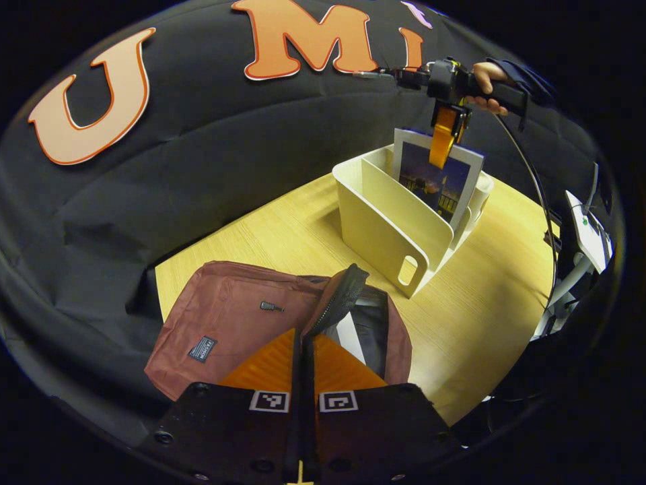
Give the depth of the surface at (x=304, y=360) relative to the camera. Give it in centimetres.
10.0 centimetres

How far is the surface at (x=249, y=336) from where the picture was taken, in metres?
0.270 metres

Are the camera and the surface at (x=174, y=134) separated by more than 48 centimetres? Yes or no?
no

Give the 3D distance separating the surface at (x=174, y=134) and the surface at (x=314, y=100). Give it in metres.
0.321 metres

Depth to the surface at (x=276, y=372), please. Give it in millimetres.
84 millimetres

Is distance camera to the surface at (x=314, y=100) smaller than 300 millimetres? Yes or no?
no

